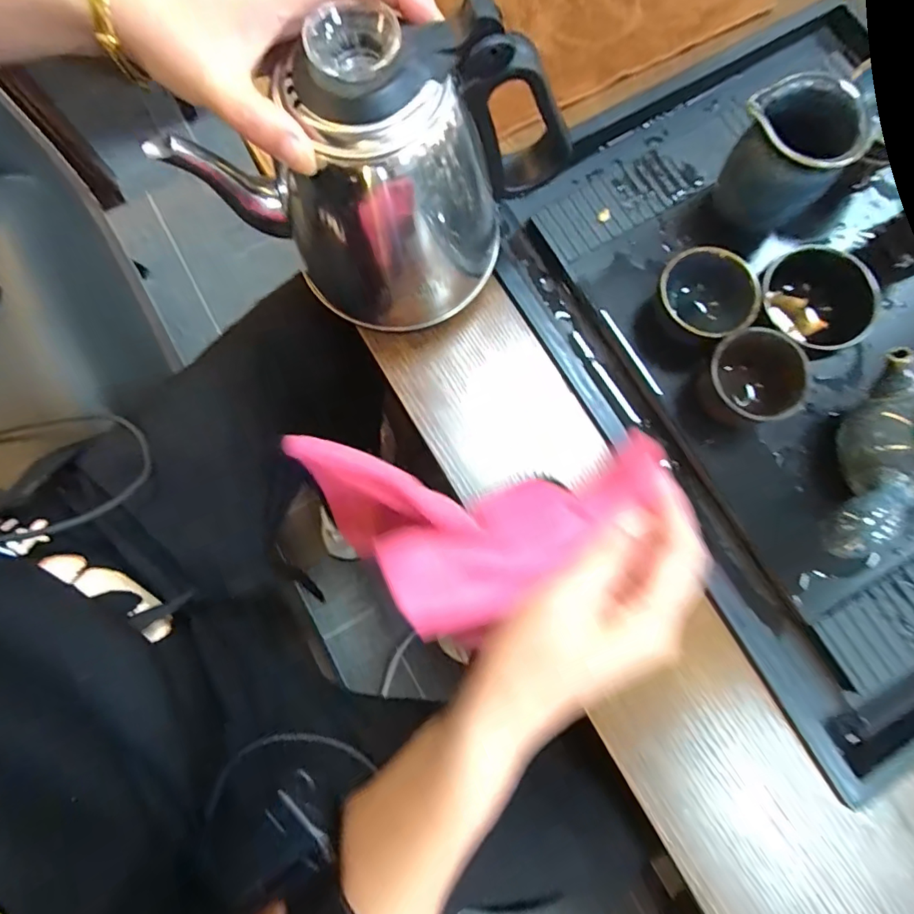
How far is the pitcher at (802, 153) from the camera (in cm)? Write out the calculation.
Edge pixels: (718, 214), (853, 82)
Actual size ~ 12.9 cm
Apparent size = sqrt((853 - 718)**2 + (214 - 82)**2) = 189 px
Focal length ~ 490 px
Depth = focal length * actual size / apparent size = 490 * 12.9 / 189 = 33.4 cm
